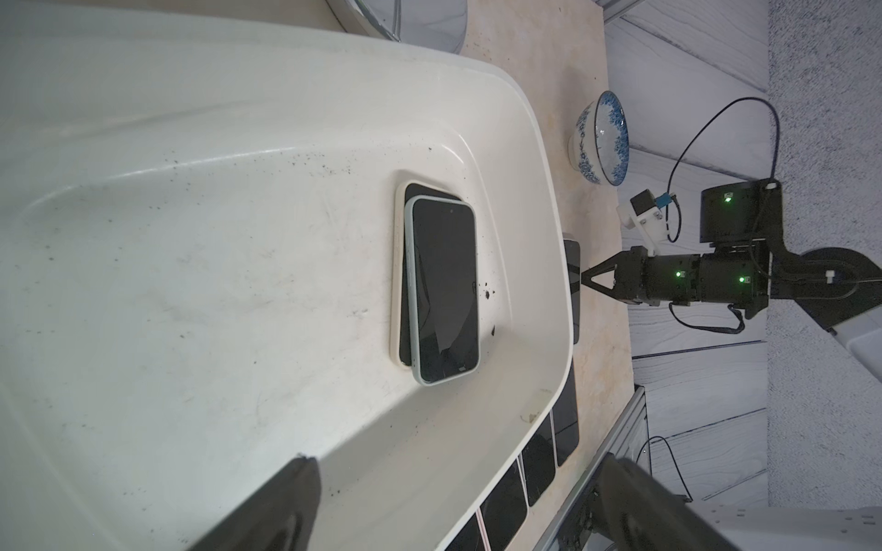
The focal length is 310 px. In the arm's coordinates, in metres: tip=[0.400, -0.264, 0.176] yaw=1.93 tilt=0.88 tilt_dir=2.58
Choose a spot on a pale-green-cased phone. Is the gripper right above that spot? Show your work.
Pale-green-cased phone: at (444, 290)
Where the gripper would land: (290, 372)
Gap right in the picture ~ 0.119 m
Gap up in the picture ~ 0.052 m
Picture right, in the arm's axes = (cos(yaw), sin(yaw)) = (cos(1.93), sin(1.93)) = (-0.352, 0.936)
Picture up, in the arm's axes = (-sin(yaw), cos(yaw)) = (-0.936, -0.352)
Move = gap right * picture right + gap up * picture up = 0.119 * (-0.352, 0.936) + 0.052 * (-0.936, -0.352) = (-0.091, 0.093) m
Target = tip + move = (0.400, -0.264) + (-0.091, 0.093) = (0.309, -0.171) m
Length of the move = sqrt((-0.091)**2 + 0.093**2) = 0.130 m
Lined up (within 0.02 m)? 0.130 >= 0.02, so no
